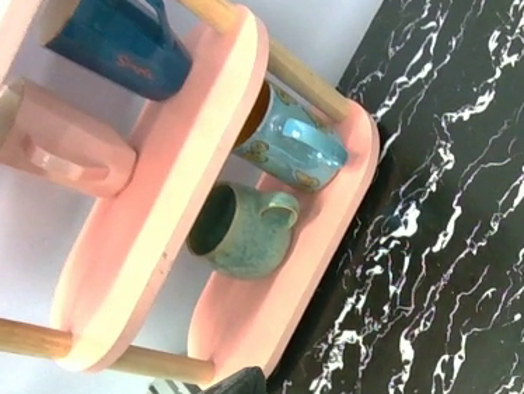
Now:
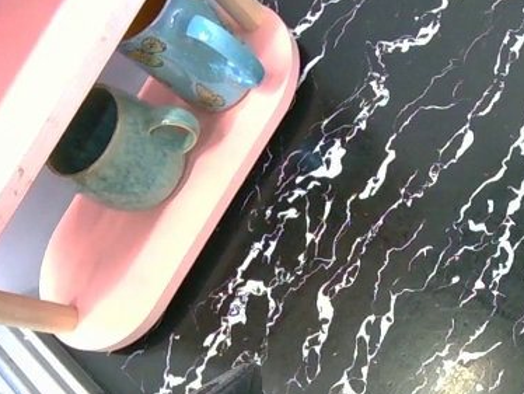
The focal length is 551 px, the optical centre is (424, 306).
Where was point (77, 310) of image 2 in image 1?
[214, 364]
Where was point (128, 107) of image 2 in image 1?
[243, 196]
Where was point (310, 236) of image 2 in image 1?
[393, 288]
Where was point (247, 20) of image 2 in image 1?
[336, 113]
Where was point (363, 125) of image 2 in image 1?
[433, 187]
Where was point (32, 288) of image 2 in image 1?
[182, 348]
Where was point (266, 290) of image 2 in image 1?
[359, 339]
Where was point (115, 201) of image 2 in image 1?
[237, 272]
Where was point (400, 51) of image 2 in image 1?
[462, 119]
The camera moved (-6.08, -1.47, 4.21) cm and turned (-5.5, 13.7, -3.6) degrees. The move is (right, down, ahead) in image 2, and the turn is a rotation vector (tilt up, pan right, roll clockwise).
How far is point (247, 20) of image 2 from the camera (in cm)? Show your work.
Match in image 1: (336, 113)
Lens distortion: small
Corrected for the turn = (336, 113) rotated by (5.5, -13.7, 3.6) degrees = (202, 25)
Shift in x = 202 - 247 = -45 px
Pixels from centre = 202 - 424 = -222 px
Depth = (focal length * move right - pixels from centre * move ahead) / shift = (551 * (-6.08) - (-222) * 4.21) / (-45) = (-3350.08 - (-934.62)) / (-45) = -2415.46 / (-45) = 53.7 cm
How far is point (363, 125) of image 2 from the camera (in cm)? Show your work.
Match in image 1: (433, 187)
Lens distortion: small
Corrected for the turn = (433, 187) rotated by (5.5, -13.7, 3.6) degrees = (307, 123)
Shift in x = 307 - 363 = -56 px
Pixels from centre = 307 - 424 = -117 px
Depth = (focal length * move right - pixels from centre * move ahead) / shift = (551 * (-6.08) - (-117) * 4.21) / (-56) = (-3350.08 - (-492.57)) / (-56) = -2857.51 / (-56) = 51.0 cm
